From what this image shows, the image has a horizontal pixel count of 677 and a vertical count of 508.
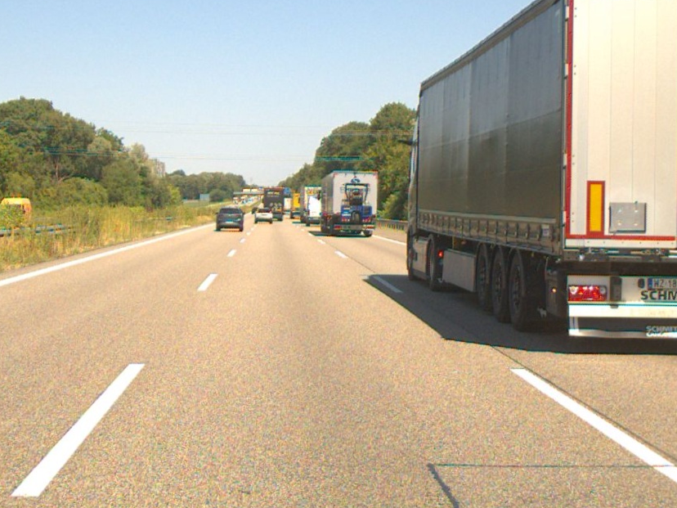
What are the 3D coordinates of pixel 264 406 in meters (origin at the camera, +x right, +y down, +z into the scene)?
(-0.59, 1.16, 10.62)

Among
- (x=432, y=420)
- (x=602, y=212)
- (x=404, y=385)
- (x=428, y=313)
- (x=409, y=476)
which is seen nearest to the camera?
(x=409, y=476)

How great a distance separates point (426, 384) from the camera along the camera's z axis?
479 inches

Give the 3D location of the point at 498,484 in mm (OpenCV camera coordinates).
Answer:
(917, 1259, 7653)

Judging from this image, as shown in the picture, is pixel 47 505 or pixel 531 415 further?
pixel 531 415

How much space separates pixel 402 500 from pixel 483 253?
16.3m

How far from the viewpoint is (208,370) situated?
12.8 meters

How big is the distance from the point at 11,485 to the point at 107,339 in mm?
8303

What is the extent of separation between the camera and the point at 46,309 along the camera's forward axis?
785 inches

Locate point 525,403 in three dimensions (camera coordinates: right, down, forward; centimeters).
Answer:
(153, 117, 1094)

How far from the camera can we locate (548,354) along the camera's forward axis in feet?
49.1

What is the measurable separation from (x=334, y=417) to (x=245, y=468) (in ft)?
7.15

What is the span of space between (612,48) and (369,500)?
24.3 ft

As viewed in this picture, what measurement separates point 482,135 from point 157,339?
6.80m

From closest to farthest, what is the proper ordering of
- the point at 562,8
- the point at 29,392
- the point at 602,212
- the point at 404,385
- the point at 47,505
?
the point at 47,505
the point at 29,392
the point at 404,385
the point at 602,212
the point at 562,8

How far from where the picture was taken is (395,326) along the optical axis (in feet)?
59.6

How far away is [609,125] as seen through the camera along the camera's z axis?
44.9 feet

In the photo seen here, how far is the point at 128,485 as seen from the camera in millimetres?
7472

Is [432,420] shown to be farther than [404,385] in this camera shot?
No

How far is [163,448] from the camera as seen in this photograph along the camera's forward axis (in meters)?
8.69

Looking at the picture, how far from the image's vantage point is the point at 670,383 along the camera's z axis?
12487mm

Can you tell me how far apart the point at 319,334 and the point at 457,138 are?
7.44 m

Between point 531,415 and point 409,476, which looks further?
point 531,415
